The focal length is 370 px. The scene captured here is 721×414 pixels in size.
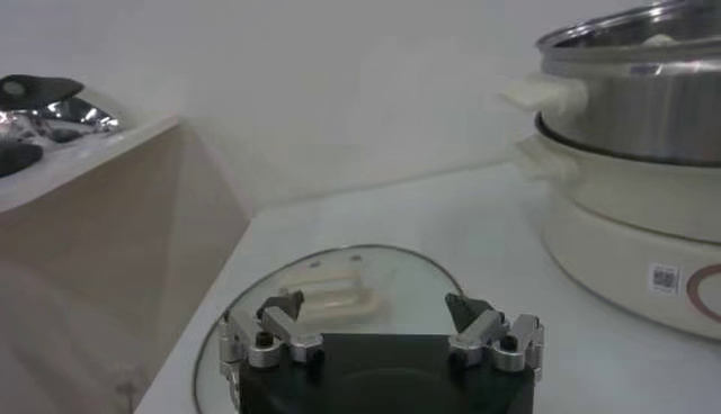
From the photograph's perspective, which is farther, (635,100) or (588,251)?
(588,251)

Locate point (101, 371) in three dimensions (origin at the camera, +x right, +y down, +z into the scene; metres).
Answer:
(-0.666, 0.418, 0.937)

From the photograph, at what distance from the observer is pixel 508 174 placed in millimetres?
596

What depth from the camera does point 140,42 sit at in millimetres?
578

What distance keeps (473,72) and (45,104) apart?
64.4cm

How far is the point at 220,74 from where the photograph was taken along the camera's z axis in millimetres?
599

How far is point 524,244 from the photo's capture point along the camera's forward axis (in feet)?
1.423

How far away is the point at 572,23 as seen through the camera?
0.542 m

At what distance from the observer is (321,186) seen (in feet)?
2.241

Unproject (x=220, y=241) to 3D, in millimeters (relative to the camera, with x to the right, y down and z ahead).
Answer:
(-286, 66, 744)

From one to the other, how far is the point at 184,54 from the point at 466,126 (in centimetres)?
47.4

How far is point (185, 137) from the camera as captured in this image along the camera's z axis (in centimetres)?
64.7

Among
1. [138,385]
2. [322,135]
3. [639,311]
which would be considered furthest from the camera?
[138,385]

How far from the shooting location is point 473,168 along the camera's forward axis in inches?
25.50

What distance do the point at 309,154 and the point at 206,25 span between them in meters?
0.253

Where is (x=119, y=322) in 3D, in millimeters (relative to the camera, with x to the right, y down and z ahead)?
(-565, 266, 856)

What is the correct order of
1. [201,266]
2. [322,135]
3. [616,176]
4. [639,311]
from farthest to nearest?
[201,266] > [322,135] > [639,311] > [616,176]

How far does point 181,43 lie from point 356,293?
490mm

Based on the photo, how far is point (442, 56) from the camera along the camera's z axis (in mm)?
575

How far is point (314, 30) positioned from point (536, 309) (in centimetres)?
48.8

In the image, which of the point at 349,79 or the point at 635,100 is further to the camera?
the point at 349,79

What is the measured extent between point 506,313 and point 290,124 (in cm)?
45.4
